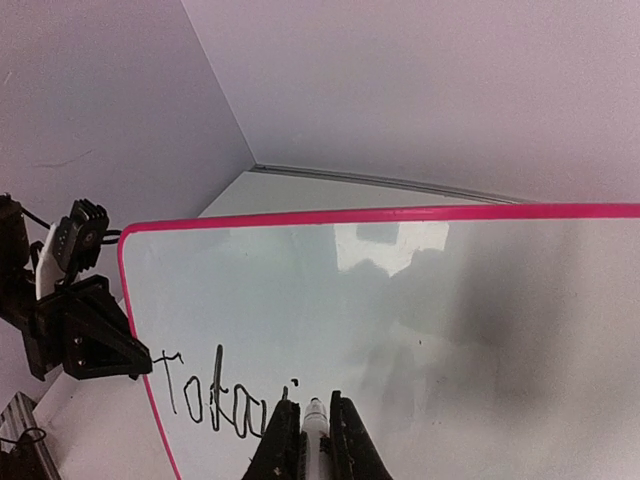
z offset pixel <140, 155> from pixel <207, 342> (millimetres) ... 396
